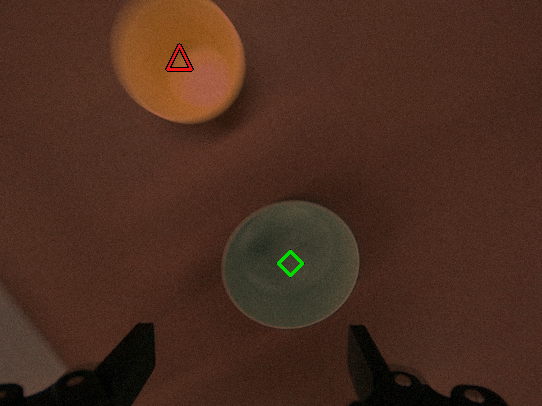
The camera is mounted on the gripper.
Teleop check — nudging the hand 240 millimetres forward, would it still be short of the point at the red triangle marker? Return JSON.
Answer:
{"answer": false}
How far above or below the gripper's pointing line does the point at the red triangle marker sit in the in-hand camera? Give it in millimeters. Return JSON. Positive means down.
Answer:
{"down_mm": -167}
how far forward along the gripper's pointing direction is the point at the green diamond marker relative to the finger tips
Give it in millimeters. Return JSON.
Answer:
{"answer_mm": 158}
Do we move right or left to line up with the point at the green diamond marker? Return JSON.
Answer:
{"answer": "right"}
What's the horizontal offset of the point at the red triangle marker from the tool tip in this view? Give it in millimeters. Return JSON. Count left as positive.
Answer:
{"left_mm": 62}
